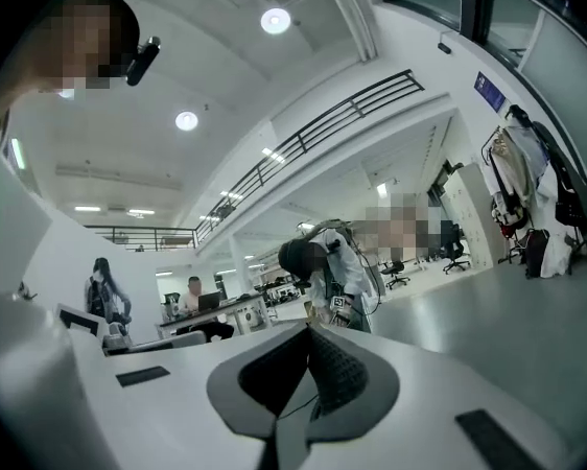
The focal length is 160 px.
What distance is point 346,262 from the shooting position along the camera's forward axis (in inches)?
36.23

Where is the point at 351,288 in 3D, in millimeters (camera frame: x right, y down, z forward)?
(334, 311, 844)

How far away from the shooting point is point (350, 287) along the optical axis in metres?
0.848

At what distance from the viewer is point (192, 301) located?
1.892 meters

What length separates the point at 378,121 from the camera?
81.73 inches

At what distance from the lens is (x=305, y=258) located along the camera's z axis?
0.856 meters

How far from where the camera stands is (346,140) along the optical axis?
241.8 centimetres

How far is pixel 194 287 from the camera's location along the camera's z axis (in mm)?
1976

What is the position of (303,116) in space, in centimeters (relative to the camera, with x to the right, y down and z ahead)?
(18.3, -281.3, 329.5)

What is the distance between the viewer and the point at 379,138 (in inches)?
84.26

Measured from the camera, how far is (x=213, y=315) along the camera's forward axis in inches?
55.78
